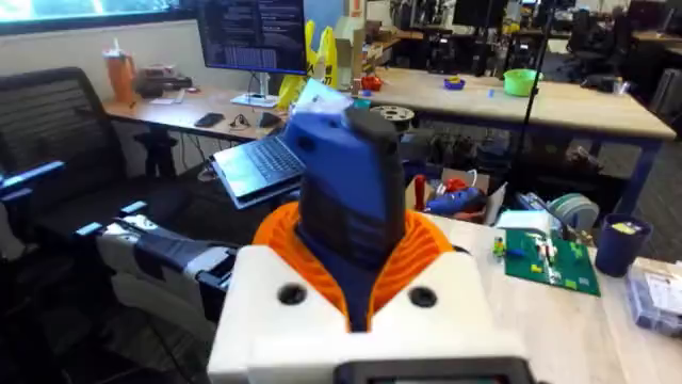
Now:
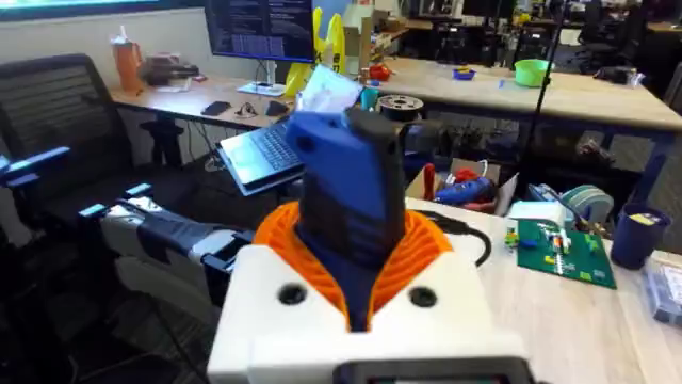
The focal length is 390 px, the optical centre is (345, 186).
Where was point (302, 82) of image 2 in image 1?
[294, 93]
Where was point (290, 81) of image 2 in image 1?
[283, 92]
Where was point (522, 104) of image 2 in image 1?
[511, 113]
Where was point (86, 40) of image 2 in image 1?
[80, 53]
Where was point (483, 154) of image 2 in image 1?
[474, 161]
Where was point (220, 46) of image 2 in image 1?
[213, 58]
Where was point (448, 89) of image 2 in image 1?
[438, 98]
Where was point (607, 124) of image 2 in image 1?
[593, 132]
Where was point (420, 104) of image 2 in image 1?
[411, 114]
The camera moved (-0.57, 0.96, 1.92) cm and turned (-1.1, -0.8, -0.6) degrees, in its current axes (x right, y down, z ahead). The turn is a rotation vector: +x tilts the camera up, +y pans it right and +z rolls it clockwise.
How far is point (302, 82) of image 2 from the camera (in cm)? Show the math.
Same point in image 1: (294, 93)
Lens distortion: small
Without the rotation = (294, 93) rotated by (1.1, 0.8, 0.6) degrees = (300, 85)
Disparity in y = 85 - 82 = 3 px, too small to triangulate
Estimated depth ≈ 201.3 cm
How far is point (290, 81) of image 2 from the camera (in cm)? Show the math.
Same point in image 1: (283, 92)
Lens distortion: small
Without the rotation = (283, 92) rotated by (1.1, 0.8, 0.6) degrees = (289, 84)
Disparity in y = 84 - 81 = 3 px, too small to triangulate
Estimated depth ≈ 200.6 cm
